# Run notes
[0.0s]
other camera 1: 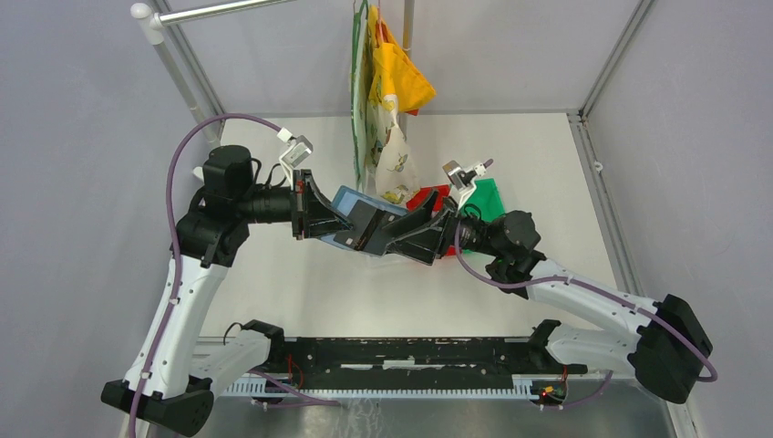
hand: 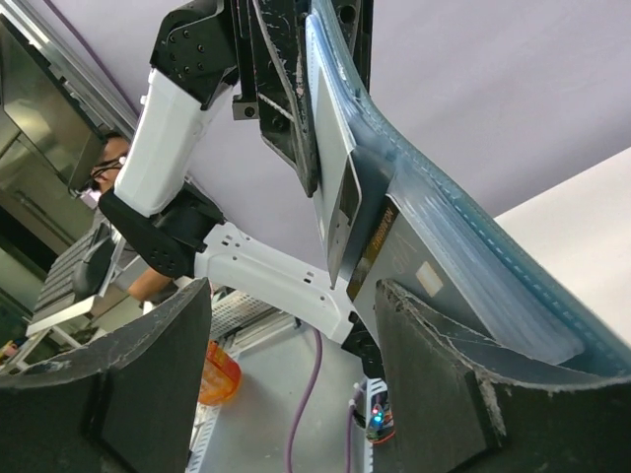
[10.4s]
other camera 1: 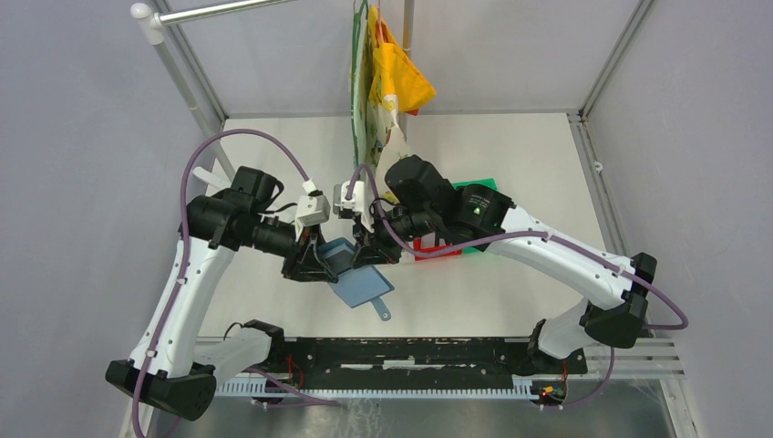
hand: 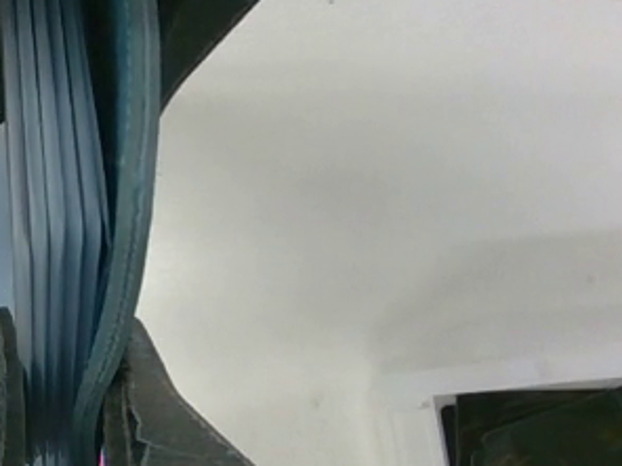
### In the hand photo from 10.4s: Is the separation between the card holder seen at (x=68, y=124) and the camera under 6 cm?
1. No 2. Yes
1

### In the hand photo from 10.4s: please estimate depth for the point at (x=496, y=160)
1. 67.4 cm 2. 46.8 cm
2

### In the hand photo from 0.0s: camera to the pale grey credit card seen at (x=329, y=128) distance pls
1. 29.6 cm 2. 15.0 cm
2

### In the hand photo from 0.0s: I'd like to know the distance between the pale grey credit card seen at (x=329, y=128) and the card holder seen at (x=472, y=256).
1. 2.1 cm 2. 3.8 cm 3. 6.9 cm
3

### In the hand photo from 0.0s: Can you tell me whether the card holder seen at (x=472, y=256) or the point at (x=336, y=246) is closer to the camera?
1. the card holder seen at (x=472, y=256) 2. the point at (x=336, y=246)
1

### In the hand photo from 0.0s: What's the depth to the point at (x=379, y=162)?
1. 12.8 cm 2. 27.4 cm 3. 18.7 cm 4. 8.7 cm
1

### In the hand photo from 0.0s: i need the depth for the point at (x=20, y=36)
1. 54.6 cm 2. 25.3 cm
1

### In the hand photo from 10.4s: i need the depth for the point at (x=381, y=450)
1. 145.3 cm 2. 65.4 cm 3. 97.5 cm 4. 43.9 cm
4

